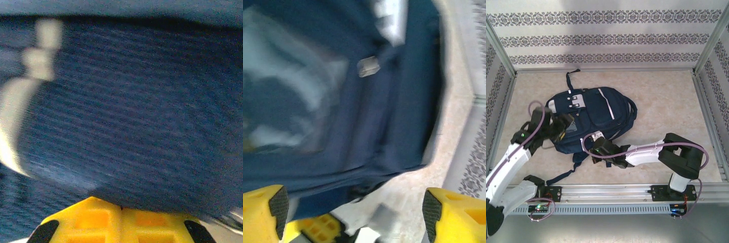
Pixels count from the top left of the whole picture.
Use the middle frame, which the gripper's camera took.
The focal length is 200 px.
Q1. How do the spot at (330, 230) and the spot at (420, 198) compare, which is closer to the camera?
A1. The spot at (330, 230)

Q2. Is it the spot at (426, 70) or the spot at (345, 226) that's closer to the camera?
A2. The spot at (345, 226)

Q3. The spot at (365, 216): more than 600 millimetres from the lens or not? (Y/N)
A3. N

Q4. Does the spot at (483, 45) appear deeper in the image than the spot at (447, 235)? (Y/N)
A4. Y

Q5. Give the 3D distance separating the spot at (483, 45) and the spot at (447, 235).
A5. 714 millimetres

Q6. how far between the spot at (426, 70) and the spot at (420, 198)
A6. 452 millimetres

